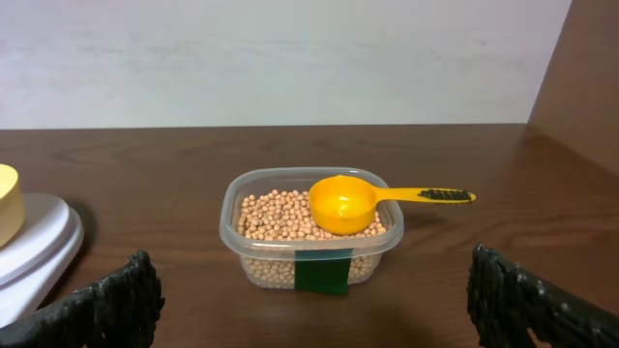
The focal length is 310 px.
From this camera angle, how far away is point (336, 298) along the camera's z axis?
0.28m

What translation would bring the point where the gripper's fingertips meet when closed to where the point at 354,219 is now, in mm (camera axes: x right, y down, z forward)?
(43, 8, 188)

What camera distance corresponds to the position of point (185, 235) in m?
0.35

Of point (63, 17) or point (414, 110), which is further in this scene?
point (414, 110)

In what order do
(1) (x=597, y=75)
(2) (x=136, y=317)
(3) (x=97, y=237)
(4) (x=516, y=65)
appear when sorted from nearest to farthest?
(2) (x=136, y=317), (3) (x=97, y=237), (1) (x=597, y=75), (4) (x=516, y=65)

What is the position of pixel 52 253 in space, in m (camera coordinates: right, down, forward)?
(-0.231, 0.074, 0.283)

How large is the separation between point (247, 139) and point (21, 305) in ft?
1.24

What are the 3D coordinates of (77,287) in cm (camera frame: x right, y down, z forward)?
(-21.1, 10.7, 28.7)

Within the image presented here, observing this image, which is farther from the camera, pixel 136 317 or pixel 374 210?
pixel 374 210

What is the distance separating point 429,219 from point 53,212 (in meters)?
0.42

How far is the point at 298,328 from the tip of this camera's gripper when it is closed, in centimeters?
18.9

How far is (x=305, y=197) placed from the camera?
1.083 feet

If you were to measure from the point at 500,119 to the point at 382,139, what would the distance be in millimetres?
295

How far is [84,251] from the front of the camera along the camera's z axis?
325 mm

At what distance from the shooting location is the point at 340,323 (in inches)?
10.35

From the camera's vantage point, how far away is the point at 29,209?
322 mm

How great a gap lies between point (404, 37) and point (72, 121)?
0.62 meters

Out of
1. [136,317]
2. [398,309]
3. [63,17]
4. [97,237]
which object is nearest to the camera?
[136,317]

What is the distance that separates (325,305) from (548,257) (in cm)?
25.7

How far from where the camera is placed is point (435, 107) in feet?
2.10

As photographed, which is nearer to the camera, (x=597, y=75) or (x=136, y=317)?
(x=136, y=317)

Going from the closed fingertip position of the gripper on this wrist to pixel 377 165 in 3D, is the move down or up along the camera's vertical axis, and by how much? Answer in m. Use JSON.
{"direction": "up", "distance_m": 0.045}

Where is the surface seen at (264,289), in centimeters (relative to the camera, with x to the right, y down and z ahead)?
(-3.9, 10.9, 29.1)

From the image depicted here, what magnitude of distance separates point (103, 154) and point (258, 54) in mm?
306

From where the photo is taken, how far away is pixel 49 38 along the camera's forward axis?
0.50m

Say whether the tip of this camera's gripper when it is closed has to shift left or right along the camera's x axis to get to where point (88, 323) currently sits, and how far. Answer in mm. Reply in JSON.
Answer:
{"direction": "left", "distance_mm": 49}

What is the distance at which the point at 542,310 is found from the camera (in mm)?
64
